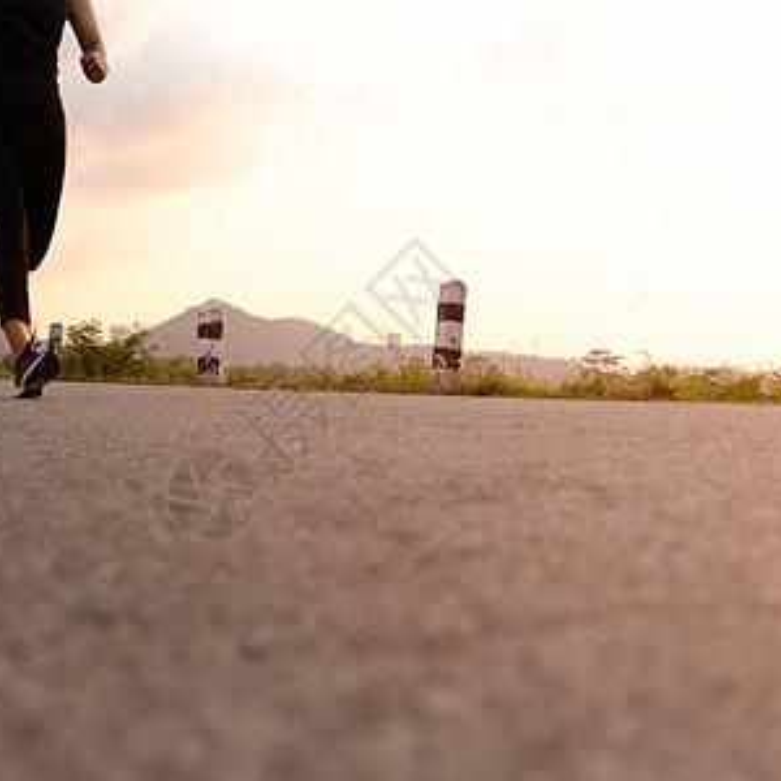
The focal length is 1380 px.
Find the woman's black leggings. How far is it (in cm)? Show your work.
Location: (14, 196)
Endpoints: (11, 118), (22, 321)
Apparent size = sqrt((22 - 11)^2 + (321 - 118)^2) = 203 px
Physical size: about 68.1 cm
Depth = focal length * physical size / apparent size = 1380 * 68.1 / 203 = 462.9 cm
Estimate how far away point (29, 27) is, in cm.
461.0
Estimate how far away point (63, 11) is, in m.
4.712
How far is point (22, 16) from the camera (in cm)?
460.3
